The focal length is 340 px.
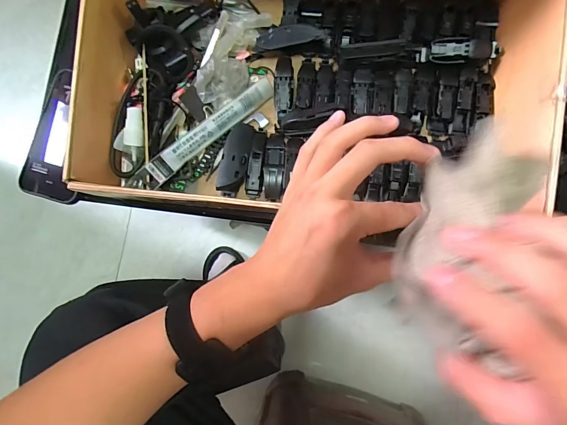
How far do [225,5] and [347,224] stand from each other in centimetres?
34.1

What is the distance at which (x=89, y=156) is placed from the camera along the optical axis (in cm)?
33.9

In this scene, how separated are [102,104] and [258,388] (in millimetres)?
689

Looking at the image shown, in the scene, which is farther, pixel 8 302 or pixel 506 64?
pixel 8 302

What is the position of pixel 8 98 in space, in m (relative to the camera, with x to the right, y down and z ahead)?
(-0.824, -0.341, 1.031)

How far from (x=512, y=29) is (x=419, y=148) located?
24.5 centimetres

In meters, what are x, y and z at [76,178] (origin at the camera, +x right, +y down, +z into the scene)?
(-0.196, -0.033, 0.325)

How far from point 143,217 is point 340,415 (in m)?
0.63

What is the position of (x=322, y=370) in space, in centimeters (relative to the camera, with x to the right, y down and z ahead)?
(9.1, 36.5, 79.4)

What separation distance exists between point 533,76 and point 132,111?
384 millimetres

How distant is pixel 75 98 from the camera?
0.32 meters

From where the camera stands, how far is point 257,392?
0.79 meters

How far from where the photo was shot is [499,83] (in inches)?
14.13

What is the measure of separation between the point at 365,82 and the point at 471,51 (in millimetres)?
109

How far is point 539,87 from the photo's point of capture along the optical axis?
29.6cm

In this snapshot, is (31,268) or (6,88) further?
(6,88)

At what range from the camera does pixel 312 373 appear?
79.4 cm

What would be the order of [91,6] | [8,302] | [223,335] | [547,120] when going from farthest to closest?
1. [8,302]
2. [91,6]
3. [547,120]
4. [223,335]

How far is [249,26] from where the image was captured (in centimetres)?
38.9

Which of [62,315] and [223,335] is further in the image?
[62,315]

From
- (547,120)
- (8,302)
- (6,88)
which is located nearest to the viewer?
(547,120)

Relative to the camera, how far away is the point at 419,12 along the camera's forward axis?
0.38 m

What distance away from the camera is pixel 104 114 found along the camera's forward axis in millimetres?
356
